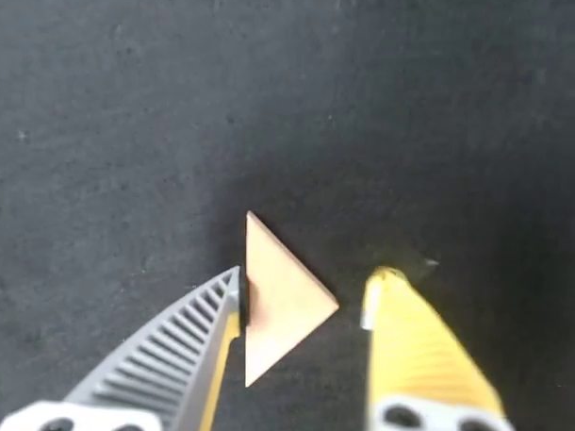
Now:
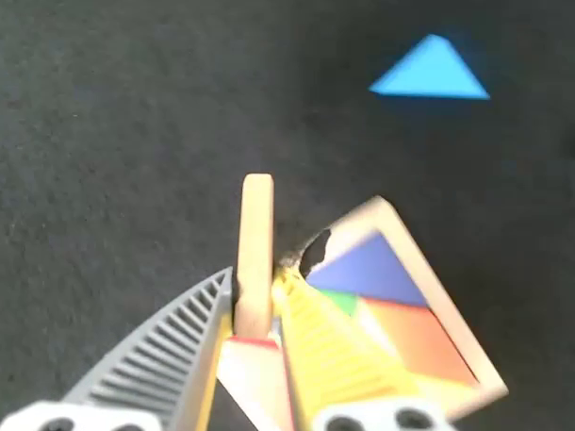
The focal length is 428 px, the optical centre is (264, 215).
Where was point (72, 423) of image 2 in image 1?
on the gripper
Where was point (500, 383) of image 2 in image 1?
out of view
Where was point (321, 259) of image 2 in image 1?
out of view
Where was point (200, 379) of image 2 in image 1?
on the gripper
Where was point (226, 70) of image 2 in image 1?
out of view
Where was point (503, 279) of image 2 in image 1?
out of view
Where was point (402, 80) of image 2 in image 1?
out of view
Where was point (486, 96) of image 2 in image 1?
out of view
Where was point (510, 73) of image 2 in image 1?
out of view
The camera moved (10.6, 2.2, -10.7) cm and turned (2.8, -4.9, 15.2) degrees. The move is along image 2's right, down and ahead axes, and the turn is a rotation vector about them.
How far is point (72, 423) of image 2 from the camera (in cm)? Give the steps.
Match in image 1: it moves with the camera, so can't triangulate
Estimated depth ≈ 7.1 cm
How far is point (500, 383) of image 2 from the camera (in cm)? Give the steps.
Match in image 1: out of view, so can't triangulate
Estimated depth ≈ 21.6 cm
